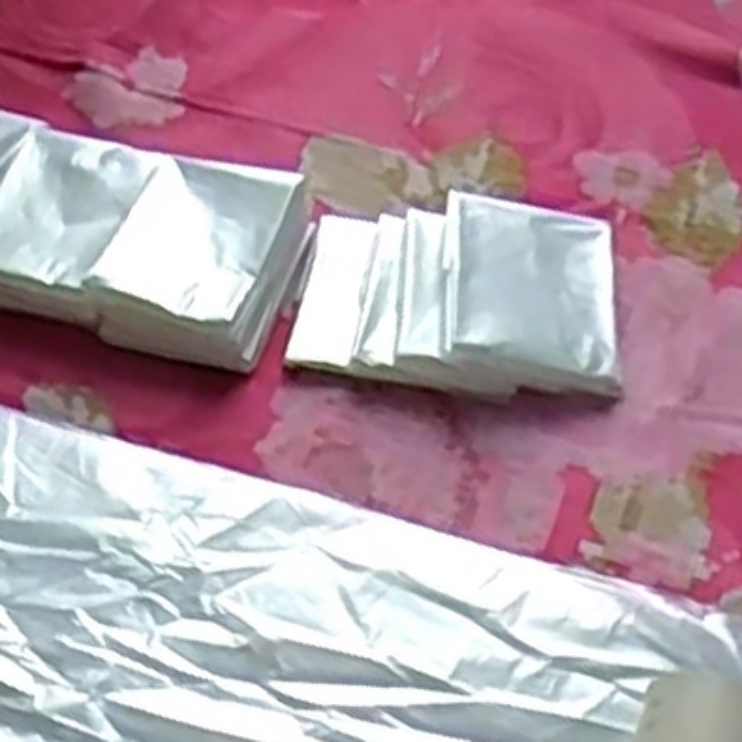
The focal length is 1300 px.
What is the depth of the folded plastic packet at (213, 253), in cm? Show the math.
Opposite edges: (221, 162), (176, 360)
Physical size ≈ 8.3 cm
Apparent size = sqrt((221 - 176)^2 + (360 - 162)^2) = 203 px
Distance from the camera = focal length * physical size / apparent size = 1300 * 8.3 / 203 = 53.2 cm
